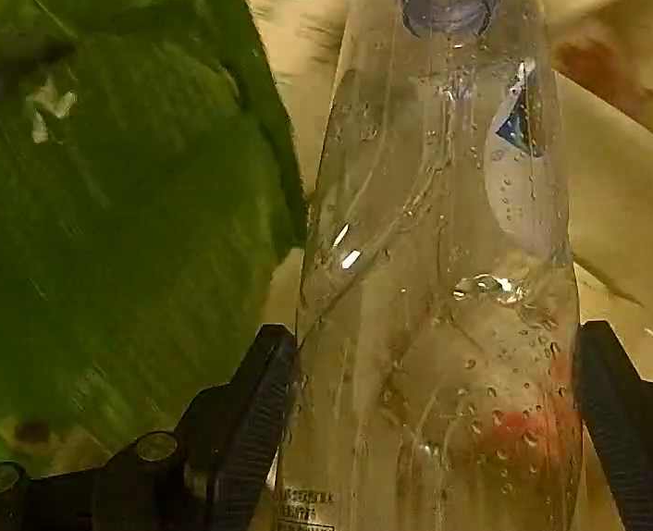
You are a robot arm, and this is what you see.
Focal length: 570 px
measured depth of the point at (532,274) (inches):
3.8
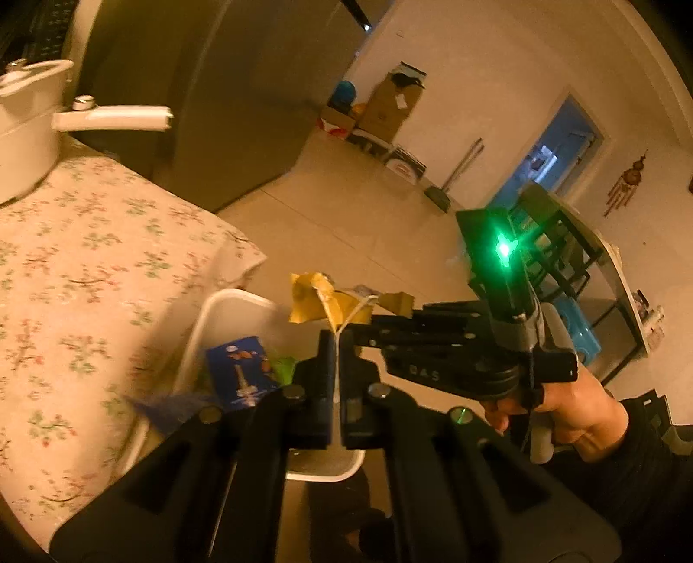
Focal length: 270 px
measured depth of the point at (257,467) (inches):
1.9
